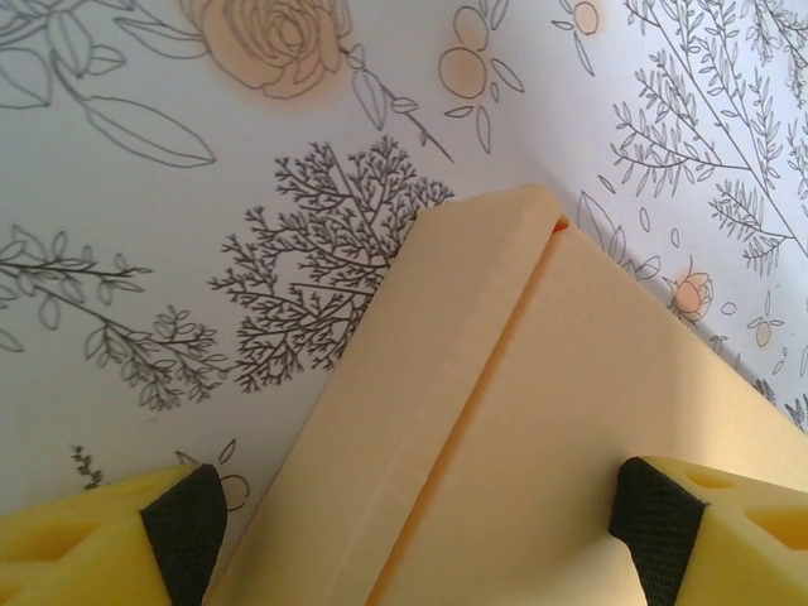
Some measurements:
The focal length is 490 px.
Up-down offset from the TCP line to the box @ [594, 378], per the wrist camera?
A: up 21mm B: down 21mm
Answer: A
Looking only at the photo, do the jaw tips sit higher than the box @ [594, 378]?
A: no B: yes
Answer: A
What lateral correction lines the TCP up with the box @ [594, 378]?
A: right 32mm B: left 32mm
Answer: A
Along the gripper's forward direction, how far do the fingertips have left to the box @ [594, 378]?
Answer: 5mm.
